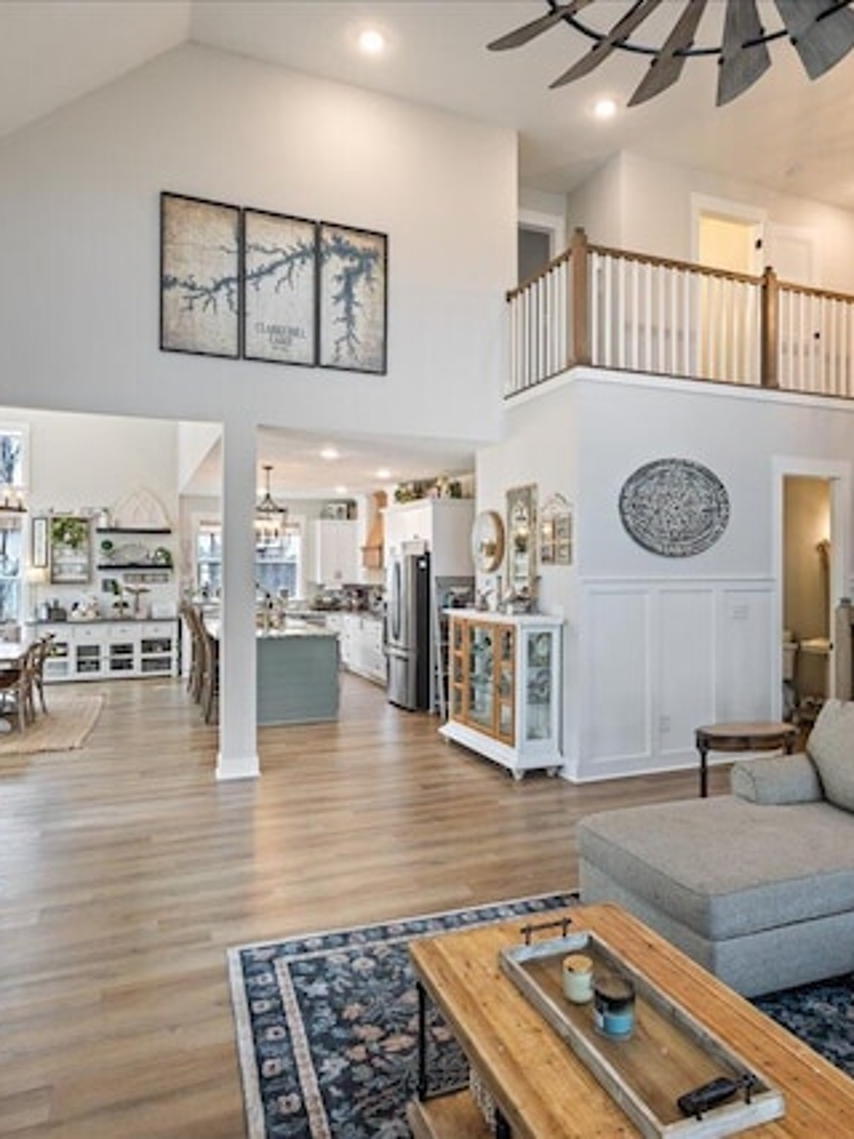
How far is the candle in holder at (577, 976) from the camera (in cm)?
184.6
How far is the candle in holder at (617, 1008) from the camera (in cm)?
172.0
